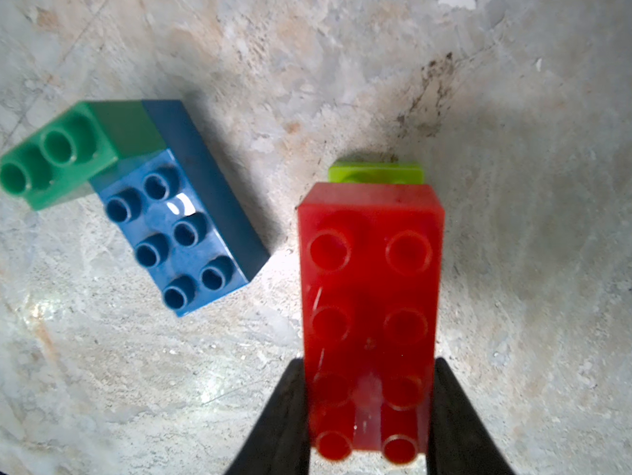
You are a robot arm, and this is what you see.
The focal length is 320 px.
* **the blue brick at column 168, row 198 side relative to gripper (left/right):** left
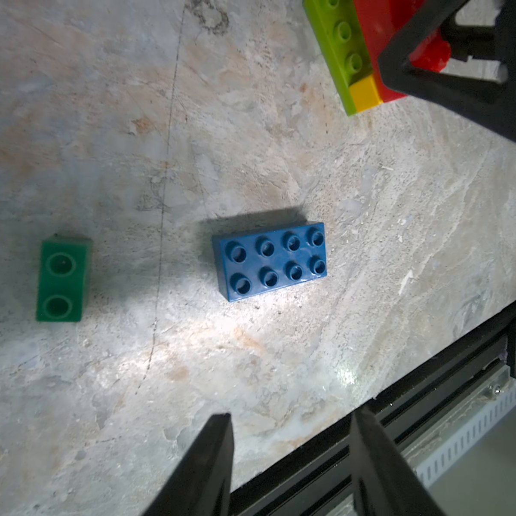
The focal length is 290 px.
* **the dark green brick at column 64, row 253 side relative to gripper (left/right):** left
